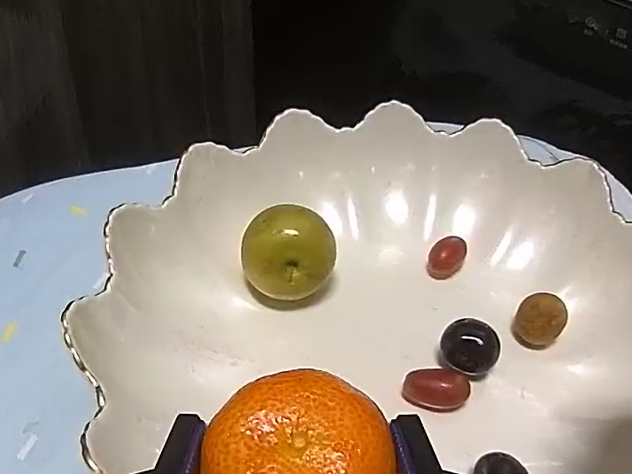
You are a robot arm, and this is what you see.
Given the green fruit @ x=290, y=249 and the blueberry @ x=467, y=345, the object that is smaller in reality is the blueberry.
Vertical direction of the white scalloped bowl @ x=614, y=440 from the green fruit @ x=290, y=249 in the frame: down
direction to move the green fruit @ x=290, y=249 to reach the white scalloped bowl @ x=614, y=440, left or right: right
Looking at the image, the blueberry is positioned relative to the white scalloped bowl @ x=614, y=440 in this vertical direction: up.
